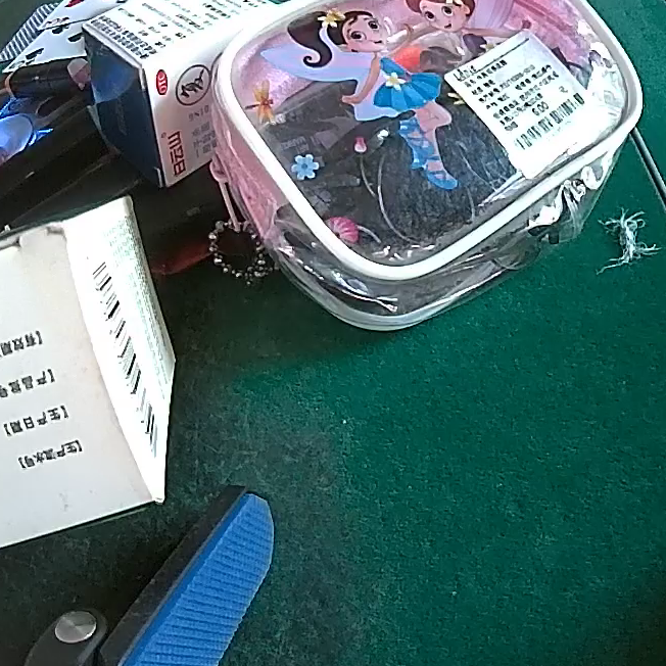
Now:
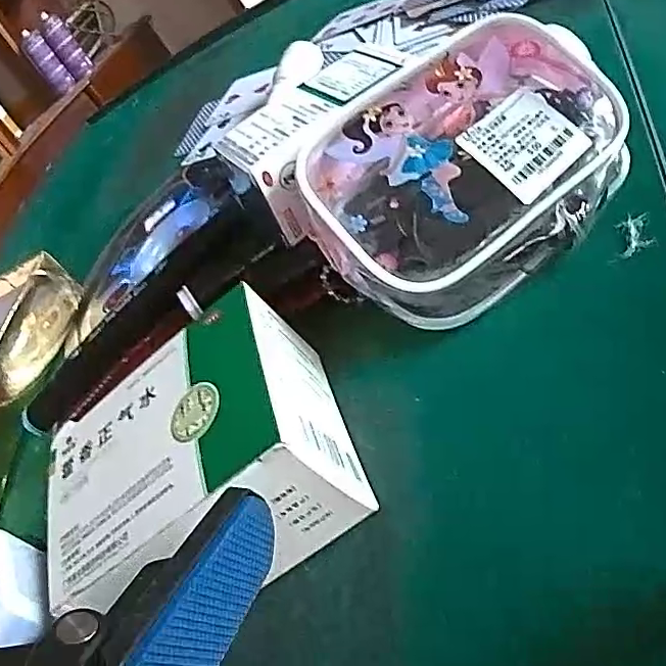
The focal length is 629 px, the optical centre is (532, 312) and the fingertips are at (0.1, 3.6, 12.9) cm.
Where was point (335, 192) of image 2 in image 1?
[273, 114]
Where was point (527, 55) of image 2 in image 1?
out of view
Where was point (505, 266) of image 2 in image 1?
[484, 255]
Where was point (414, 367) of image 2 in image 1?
[338, 379]
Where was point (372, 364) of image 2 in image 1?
[269, 371]
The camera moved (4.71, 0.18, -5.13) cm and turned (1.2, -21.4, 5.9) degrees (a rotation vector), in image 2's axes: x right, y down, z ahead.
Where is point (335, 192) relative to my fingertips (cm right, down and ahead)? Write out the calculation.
In image 1: (273, 114)
Lens distortion: large, but it has little effect on this depth
Corrected for the turn = (273, 114) rotated by (-1.2, 21.4, -5.9) degrees = (505, 157)
Parallax in x = 505 - 335 = 170 px
Pixels from centre = 505 - 532 = -27 px
Depth = (focal length · move right - pixels from centre · move ahead) / parallax = (629 · 4.71 - (-27) · (-5.13)) / 170 = (2962.59 - 138.51) / 170 = 2824.08 / 170 = 16.6 cm
Right of the camera ≈ -5.4 cm
Down from the camera ≈ -3.3 cm
Offset = (right, down, depth) - fingertips = (-5.4, -3.3, 16.6) - (0.1, 3.6, 12.9) = (-5.5, -6.9, 3.7) cm
Would the fingertips close on that exact spot? no
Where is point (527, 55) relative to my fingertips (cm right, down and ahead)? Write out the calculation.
In image 1: out of view, so can't triangulate
Depth by eye ≈ 19.1 cm
Right of the camera ≈ -0.2 cm
Down from the camera ≈ -8.3 cm
Offset = (right, down, depth) - fingertips = (-0.2, -8.3, 19.1) - (0.1, 3.6, 12.9) = (-0.3, -11.9, 6.2) cm
Would the fingertips close on that exact spot? no
